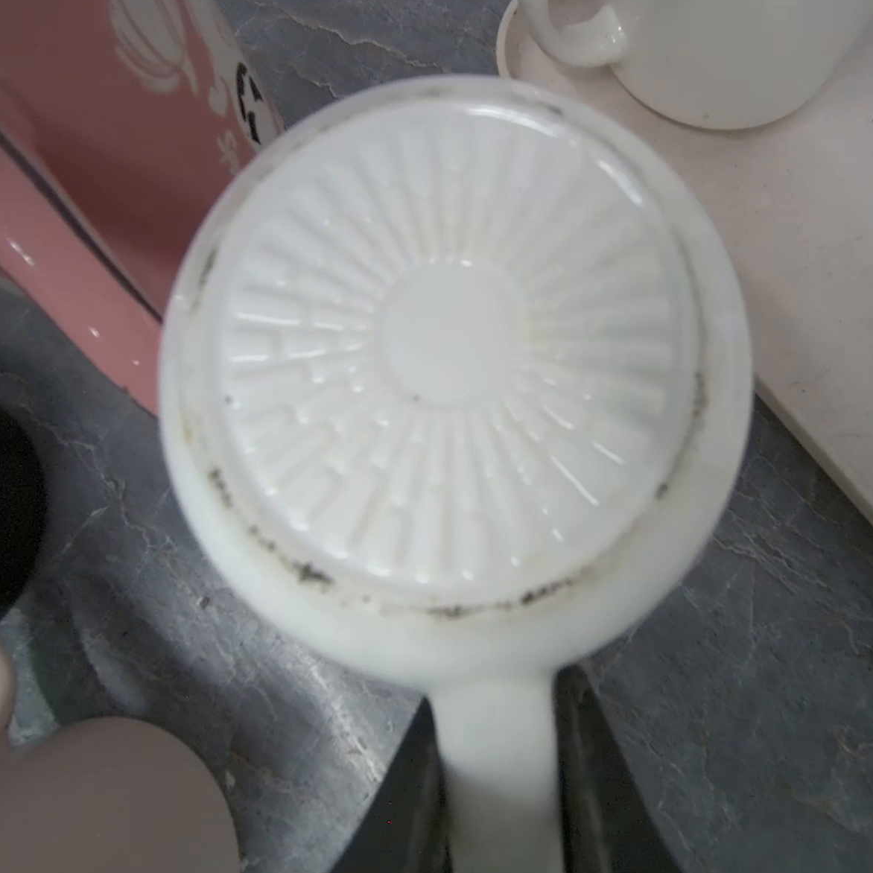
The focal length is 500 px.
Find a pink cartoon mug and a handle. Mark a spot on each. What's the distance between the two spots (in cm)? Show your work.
Pink cartoon mug: at (33, 125), depth ≈ 8.1 cm
Handle: at (494, 718), depth ≈ 6.9 cm
Difference in the image plane ≈ 11.2 cm
Depth difference = 8.1 - 6.9 = 1.2 cm
Distance = √(difference in the image plane² + depth difference²) = √(11.2² + 1.2²) = 11.3 cm
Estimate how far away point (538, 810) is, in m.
0.07
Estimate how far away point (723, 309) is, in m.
0.07
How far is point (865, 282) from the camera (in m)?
0.16
